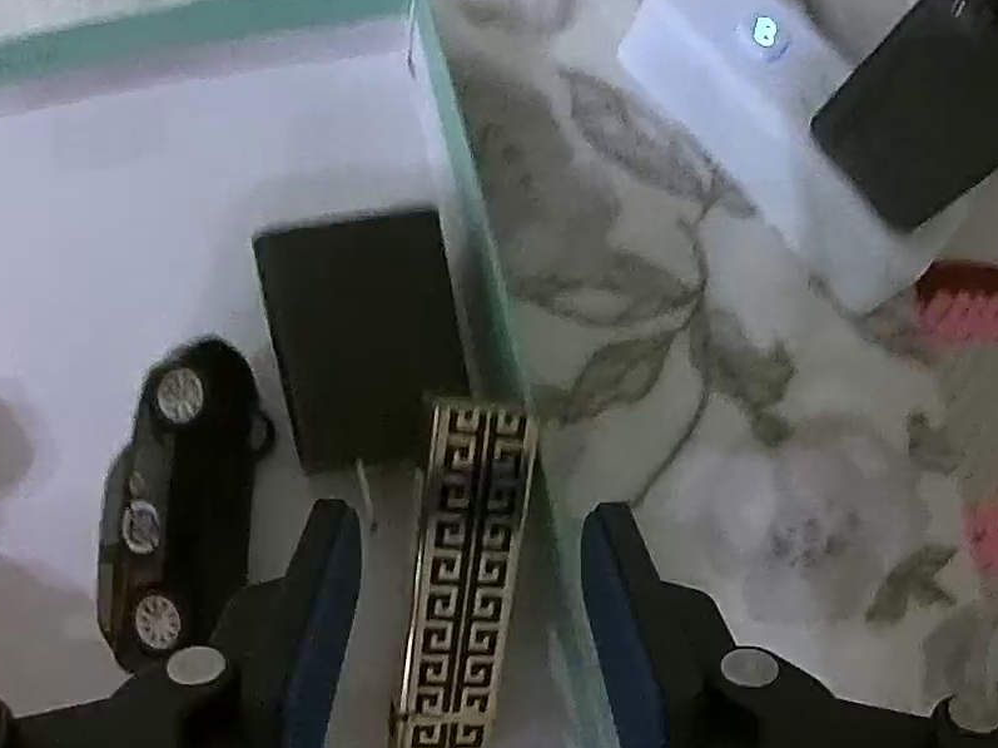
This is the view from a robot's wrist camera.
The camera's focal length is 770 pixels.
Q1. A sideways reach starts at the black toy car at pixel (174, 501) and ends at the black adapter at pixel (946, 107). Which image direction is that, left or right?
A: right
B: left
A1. A

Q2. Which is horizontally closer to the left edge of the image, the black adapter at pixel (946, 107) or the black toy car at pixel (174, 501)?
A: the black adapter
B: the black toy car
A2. B

